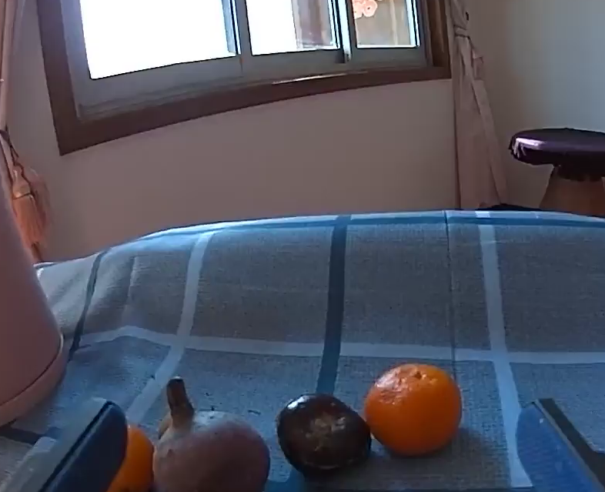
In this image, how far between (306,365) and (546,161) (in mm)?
1792

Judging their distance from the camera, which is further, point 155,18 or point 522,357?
point 155,18

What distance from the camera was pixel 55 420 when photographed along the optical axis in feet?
0.839

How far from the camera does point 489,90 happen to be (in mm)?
2320

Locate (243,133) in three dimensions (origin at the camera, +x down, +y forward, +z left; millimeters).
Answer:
(-327, 1340, 172)

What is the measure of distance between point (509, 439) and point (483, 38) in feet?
8.276

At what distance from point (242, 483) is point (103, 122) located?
1.035 meters

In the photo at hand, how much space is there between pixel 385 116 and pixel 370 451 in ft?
5.783

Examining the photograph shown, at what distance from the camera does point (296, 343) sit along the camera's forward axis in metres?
0.294

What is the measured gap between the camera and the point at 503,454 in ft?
0.639

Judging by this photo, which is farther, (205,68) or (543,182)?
(543,182)

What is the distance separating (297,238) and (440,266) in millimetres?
104

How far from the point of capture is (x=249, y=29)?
1350mm

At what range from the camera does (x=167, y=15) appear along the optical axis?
3.895 feet

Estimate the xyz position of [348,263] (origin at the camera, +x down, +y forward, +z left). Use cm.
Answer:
(1.2, 32.1, -3.1)

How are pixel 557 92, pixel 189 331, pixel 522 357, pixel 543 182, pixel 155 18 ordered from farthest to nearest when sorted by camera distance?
1. pixel 543 182
2. pixel 557 92
3. pixel 155 18
4. pixel 189 331
5. pixel 522 357

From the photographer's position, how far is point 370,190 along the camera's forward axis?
1829mm

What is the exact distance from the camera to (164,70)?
1180 mm

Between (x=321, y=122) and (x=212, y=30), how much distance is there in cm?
48.7

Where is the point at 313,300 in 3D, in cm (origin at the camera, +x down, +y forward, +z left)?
(3.6, 31.2, -0.7)

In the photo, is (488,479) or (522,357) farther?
(522,357)

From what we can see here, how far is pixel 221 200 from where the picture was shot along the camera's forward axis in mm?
1327

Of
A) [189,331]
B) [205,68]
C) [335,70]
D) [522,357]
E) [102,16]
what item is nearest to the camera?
[522,357]
